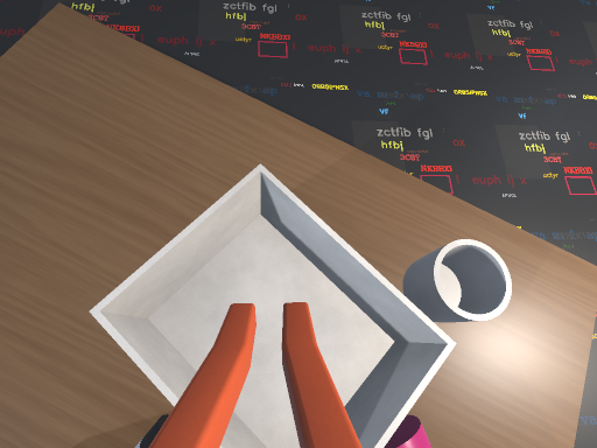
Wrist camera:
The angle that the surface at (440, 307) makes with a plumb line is 0 deg.
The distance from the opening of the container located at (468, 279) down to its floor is 5.5 centimeters.
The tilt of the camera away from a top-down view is 19 deg.
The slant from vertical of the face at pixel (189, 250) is 0 deg.
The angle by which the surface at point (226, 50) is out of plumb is 90 deg.
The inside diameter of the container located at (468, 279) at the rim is 4.9 centimeters.
